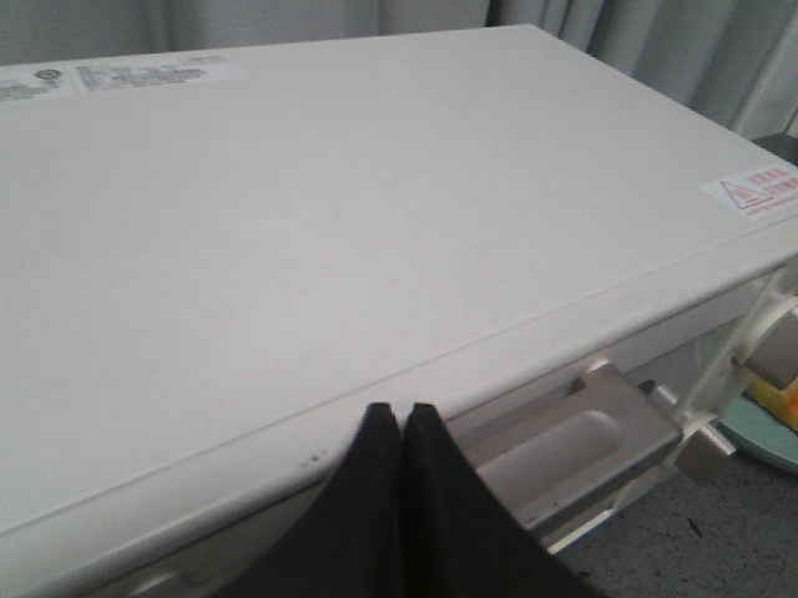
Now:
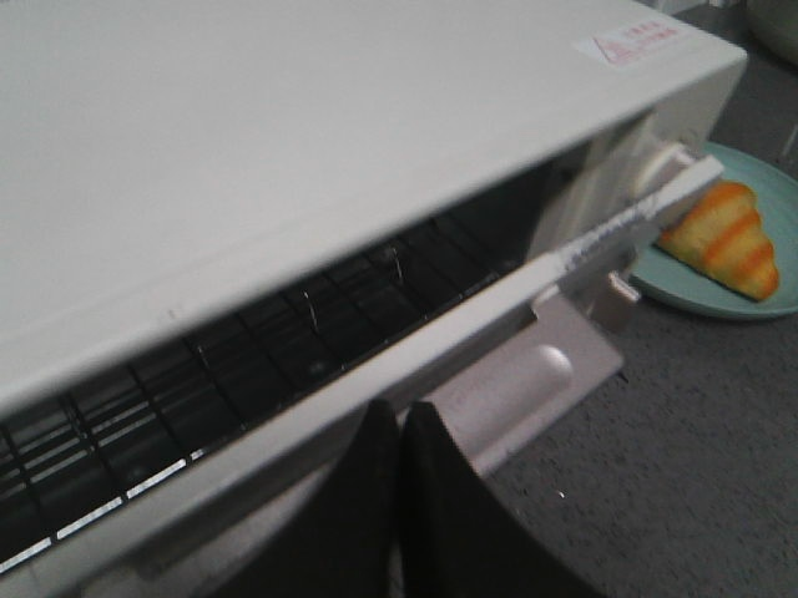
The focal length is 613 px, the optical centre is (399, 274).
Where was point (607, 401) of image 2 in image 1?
[679, 557]
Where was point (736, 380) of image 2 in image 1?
out of view
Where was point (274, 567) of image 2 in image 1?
on the gripper
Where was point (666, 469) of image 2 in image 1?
out of view
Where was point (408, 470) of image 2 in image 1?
on the gripper
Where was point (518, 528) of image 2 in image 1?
on the gripper
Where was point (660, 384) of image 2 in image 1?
[737, 543]
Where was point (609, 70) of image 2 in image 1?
[740, 218]
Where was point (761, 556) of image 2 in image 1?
out of view
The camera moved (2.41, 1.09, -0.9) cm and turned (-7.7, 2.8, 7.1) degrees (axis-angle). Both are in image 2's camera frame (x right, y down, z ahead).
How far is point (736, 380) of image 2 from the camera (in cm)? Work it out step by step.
In image 1: out of view, so can't triangulate
Depth ≈ 37.5 cm
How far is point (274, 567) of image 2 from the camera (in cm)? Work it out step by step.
In image 1: it moves with the camera, so can't triangulate
Depth ≈ 6.5 cm
